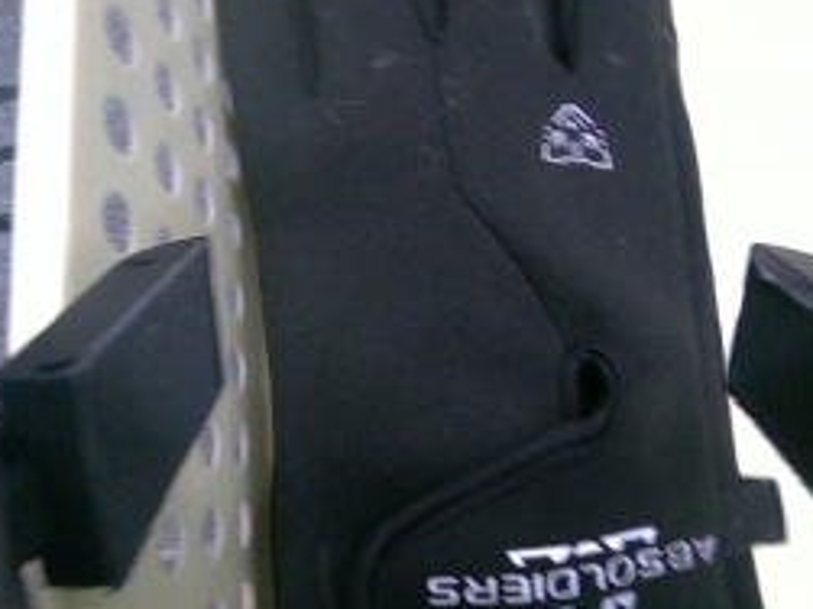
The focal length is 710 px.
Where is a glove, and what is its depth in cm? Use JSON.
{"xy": [523, 519], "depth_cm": 11.6}
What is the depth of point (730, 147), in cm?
16.4
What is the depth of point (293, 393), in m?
0.13
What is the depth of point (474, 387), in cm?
12.3
